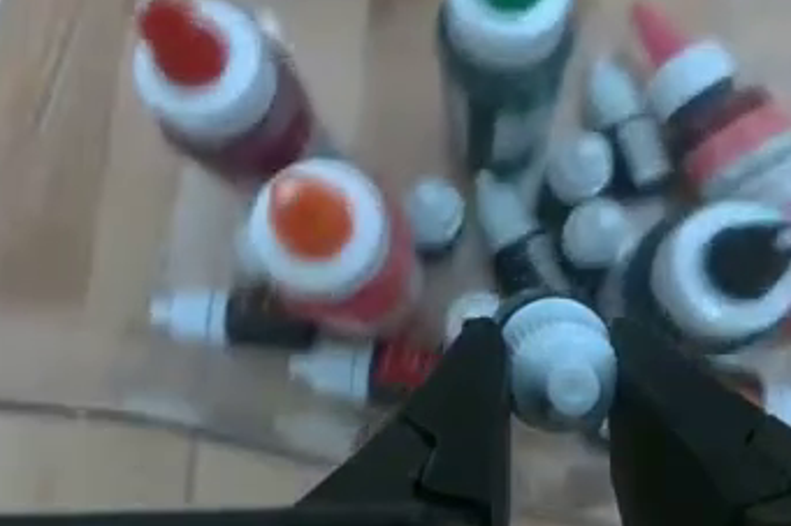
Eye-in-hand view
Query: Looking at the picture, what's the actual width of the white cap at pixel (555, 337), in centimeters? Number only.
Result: 1.3
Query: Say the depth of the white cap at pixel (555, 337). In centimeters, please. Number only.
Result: 9.3
